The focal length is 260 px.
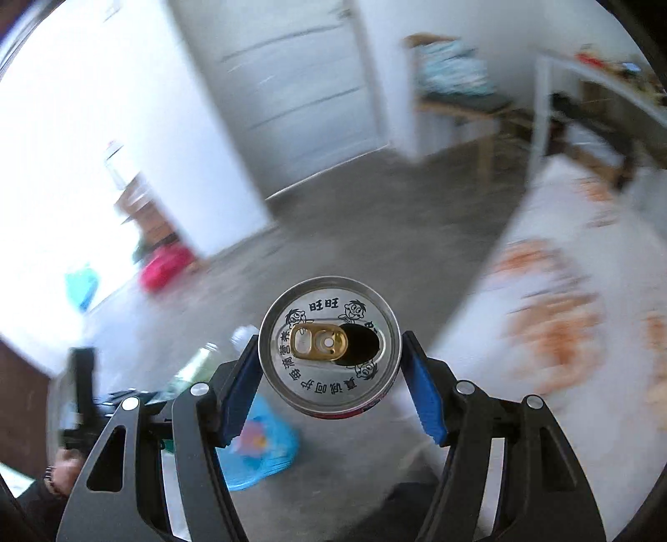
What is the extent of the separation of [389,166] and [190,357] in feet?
4.636

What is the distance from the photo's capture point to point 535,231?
0.297 metres

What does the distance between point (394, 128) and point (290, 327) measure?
1572 mm

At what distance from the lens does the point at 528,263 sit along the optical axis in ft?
0.869

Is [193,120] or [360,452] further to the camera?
[193,120]

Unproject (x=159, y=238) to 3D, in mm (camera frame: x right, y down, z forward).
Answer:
(-1097, -224, 1365)

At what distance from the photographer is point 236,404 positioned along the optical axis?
0.247ft

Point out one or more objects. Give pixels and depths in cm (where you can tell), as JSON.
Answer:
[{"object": "wooden chair", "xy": [459, 96], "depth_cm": 87.0}, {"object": "floral cloth", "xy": [563, 292]}, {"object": "bottle", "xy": [196, 367]}, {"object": "opened red drink can", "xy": [329, 348], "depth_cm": 10.4}]

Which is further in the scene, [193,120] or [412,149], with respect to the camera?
[412,149]

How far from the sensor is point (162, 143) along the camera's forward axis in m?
0.809

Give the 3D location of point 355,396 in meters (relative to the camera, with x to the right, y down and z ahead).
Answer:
(0.010, 0.049, 0.095)

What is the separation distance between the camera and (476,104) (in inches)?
31.05

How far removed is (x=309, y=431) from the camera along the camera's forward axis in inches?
24.47

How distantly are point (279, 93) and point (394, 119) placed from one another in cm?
67.3

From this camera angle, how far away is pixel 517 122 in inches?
46.98

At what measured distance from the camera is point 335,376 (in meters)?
0.100

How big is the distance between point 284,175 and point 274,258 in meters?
0.611

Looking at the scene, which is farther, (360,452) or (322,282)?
(360,452)
